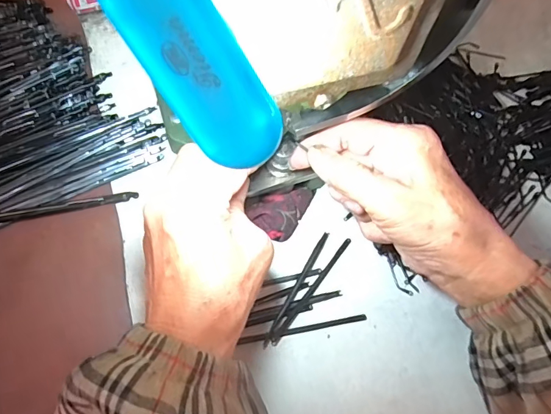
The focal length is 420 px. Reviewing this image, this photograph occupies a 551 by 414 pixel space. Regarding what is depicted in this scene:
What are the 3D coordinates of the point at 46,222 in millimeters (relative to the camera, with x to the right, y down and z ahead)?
(-182, 12, 315)

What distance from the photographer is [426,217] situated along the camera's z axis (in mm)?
238

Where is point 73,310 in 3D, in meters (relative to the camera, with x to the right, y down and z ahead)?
(-0.147, 0.075, 0.291)

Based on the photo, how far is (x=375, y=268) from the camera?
0.328 meters

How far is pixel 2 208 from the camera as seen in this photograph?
1.026ft

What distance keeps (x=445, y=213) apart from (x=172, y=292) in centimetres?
15.1

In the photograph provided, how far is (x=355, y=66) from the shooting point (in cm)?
18.7

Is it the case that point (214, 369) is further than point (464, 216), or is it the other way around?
point (464, 216)

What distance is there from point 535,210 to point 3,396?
0.419 meters

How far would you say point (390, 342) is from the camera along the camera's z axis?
11.96 inches

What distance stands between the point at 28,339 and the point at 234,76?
0.860ft

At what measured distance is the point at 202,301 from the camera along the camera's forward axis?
200 mm

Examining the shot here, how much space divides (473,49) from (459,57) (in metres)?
0.014

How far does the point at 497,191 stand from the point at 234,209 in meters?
0.231

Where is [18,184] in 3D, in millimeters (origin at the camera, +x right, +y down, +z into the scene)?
(-210, -18, 321)

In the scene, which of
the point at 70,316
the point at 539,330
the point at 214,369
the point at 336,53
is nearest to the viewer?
the point at 336,53

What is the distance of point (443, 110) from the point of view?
0.383 m

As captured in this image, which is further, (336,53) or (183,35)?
(336,53)

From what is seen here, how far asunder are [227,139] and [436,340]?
9.71 inches

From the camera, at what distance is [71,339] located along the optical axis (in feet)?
0.919

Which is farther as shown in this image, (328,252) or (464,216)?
(328,252)

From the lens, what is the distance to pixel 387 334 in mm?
306

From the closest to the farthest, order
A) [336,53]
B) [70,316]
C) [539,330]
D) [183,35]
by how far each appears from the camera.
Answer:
[183,35]
[336,53]
[539,330]
[70,316]
